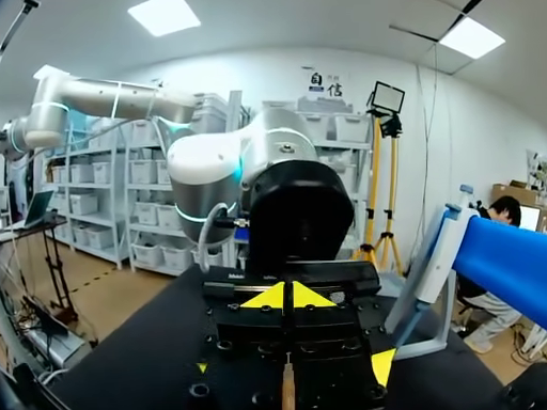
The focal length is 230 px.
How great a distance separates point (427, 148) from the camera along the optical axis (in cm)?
205.2

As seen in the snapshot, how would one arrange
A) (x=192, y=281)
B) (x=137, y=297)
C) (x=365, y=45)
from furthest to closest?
(x=365, y=45) → (x=137, y=297) → (x=192, y=281)

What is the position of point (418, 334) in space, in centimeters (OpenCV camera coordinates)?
(28.7, 26.6, 33.0)

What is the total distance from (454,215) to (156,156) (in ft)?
9.22

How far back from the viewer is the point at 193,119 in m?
1.83

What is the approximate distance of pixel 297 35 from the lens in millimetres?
1928

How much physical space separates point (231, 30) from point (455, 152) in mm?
2968

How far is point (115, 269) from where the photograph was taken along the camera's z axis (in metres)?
2.06

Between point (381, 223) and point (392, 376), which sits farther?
point (381, 223)

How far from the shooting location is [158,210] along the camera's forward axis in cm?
196.4

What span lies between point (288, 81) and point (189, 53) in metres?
1.39

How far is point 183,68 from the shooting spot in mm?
2330

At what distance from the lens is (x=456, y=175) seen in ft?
6.79

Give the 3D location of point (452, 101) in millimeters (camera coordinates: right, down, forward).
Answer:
(2251, -1323, 1968)

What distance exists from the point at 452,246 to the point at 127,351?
51.3 centimetres

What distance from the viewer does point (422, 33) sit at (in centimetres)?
137.0

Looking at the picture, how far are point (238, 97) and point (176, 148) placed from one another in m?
1.73

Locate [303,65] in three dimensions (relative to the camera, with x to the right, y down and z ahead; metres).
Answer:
(0.316, -1.560, 2.163)

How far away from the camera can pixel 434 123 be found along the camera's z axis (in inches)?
80.59

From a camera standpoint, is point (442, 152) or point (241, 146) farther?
point (442, 152)

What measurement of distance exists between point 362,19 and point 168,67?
2.40 meters

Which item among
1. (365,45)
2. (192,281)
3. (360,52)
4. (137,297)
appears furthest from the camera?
(360,52)

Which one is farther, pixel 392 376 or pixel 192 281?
pixel 192 281
